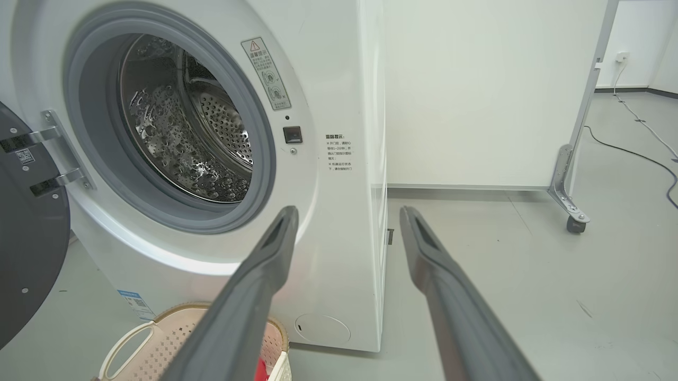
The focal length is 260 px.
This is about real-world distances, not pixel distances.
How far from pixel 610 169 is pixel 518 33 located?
81.6 centimetres

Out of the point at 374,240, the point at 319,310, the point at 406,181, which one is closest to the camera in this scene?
the point at 374,240

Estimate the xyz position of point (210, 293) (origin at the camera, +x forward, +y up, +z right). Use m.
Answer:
(0.459, -0.186, -0.225)

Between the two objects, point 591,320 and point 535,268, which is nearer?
point 591,320

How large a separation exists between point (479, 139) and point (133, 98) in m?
0.856

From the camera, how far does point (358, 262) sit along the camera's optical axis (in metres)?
0.360

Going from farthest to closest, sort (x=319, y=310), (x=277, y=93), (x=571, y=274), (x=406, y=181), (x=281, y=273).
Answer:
1. (x=406, y=181)
2. (x=571, y=274)
3. (x=319, y=310)
4. (x=277, y=93)
5. (x=281, y=273)

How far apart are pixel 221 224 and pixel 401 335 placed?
0.406 m

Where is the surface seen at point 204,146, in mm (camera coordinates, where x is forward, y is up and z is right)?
(687, 112, -352)

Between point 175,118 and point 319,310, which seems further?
point 175,118

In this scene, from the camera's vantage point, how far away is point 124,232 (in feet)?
1.431

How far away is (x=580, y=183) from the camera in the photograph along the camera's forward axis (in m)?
0.942

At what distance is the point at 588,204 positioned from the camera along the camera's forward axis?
0.828 metres

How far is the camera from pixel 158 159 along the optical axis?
0.486m

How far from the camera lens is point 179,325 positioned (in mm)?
471

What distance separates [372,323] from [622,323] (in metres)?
0.518

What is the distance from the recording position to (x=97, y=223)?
0.421 m

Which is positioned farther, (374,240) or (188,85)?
(188,85)

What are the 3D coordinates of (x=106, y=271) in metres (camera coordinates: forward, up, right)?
(0.493, -0.163, -0.451)

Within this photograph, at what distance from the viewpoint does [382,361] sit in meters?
0.475

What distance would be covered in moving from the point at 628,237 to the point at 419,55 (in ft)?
2.517

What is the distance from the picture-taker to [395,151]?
0.863 meters

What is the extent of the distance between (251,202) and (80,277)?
32.23 inches
